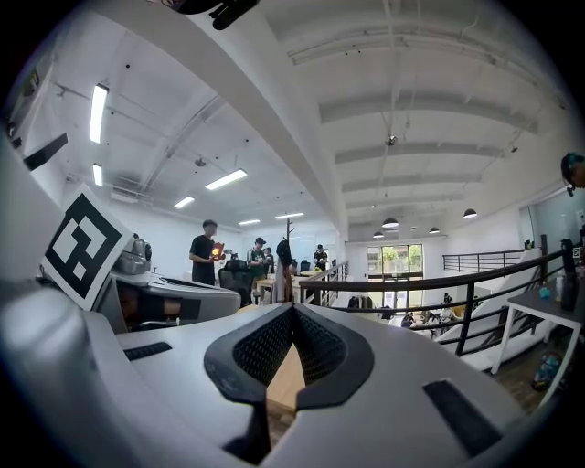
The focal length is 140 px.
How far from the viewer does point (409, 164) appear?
286.5 cm

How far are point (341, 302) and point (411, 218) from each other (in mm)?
5508

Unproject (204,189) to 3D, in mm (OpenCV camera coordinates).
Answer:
(-3015, -1573, 4082)

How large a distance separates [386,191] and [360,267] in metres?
3.752

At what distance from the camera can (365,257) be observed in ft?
20.524

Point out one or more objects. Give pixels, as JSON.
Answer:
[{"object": "table", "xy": [285, 379]}]

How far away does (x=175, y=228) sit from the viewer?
4280 millimetres

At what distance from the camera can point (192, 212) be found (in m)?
4.873

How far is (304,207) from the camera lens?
5776mm

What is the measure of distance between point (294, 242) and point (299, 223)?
858mm

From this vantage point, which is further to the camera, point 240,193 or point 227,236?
point 227,236

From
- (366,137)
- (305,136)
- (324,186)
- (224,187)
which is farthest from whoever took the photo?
(224,187)

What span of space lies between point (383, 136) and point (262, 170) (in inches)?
118.71

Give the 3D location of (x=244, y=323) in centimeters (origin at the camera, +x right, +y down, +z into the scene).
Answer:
(-2.9, 5.2, 7.3)

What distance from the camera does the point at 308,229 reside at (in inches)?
230.72

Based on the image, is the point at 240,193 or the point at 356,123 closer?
the point at 356,123

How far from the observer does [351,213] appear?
19.840 ft

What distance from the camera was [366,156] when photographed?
281.5 cm
